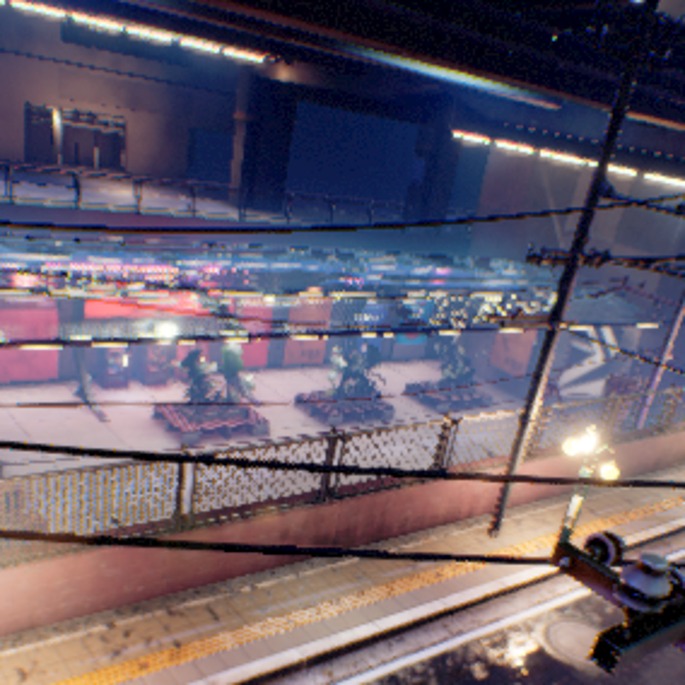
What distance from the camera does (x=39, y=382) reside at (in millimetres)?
32909

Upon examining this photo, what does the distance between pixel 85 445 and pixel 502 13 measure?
64.1 feet

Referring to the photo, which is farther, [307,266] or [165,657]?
[307,266]

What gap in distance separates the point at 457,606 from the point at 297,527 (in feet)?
9.29

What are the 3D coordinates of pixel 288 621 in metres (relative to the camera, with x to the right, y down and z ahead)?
(-0.78, 4.00, 10.48)

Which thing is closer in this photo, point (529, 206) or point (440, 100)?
point (440, 100)

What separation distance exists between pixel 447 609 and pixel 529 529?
370 cm

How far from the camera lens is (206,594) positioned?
35.3 feet

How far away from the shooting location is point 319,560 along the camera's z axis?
12138mm

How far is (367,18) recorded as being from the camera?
55.0ft

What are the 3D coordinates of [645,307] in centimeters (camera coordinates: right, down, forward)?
(1441, -137, 3740)

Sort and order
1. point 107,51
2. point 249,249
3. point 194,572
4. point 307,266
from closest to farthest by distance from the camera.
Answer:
point 194,572 < point 307,266 < point 249,249 < point 107,51

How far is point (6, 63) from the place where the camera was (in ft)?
159

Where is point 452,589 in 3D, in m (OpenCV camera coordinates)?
(1.79, 4.05, 11.99)

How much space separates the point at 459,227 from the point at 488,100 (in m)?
27.6

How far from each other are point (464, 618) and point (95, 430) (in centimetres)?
2138

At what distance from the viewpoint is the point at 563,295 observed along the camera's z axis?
41.9 ft

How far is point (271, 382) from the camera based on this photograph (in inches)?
1513

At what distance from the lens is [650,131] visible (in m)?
26.3

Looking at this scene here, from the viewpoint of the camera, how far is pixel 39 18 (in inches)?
1931

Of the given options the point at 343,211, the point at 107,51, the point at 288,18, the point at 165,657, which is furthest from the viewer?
the point at 343,211

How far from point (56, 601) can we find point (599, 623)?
27.8 feet
